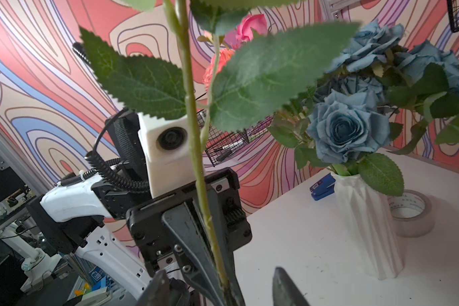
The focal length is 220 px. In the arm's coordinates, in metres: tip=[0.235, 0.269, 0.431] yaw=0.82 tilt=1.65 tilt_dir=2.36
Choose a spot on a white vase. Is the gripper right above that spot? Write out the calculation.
White vase: pixel (367, 222)
Spot straight below the gripper: below the image
Error right in the image ≈ 0.165 m
Error up in the image ≈ 0.263 m
Image right, in the arm's axes = (cos(yaw), sin(yaw)) = (cos(0.82), sin(0.82)) = (0.682, 0.731)
Image up, in the arm's axes = (-sin(yaw), cos(yaw)) = (-0.731, 0.682)
Move = error right * image right + error up * image up = 0.165 * (0.682, 0.731) + 0.263 * (-0.731, 0.682) = (-0.080, 0.300) m
Goal = tip + move = (0.235, 0.269) + (-0.080, 0.300) = (0.155, 0.569) m
Length of the move = sqrt((-0.080)^2 + 0.300^2) = 0.310 m
Lined up (within 0.02 m)? 0.310 >= 0.02, so no
